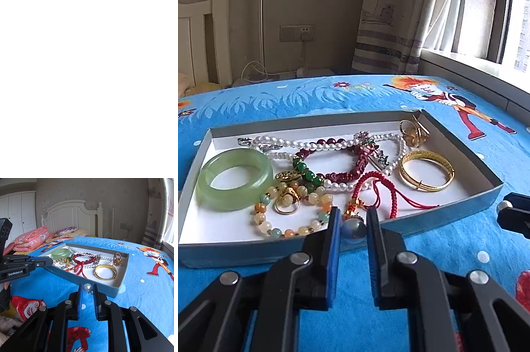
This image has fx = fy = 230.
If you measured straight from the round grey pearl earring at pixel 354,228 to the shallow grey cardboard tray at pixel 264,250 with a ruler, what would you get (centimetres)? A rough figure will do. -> 7
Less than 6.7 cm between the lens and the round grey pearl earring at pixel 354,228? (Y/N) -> N
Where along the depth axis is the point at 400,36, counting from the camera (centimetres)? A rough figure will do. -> 79
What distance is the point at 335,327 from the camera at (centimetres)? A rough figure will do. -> 13
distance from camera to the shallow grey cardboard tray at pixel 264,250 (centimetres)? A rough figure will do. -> 14
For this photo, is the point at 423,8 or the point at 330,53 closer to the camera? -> point at 423,8
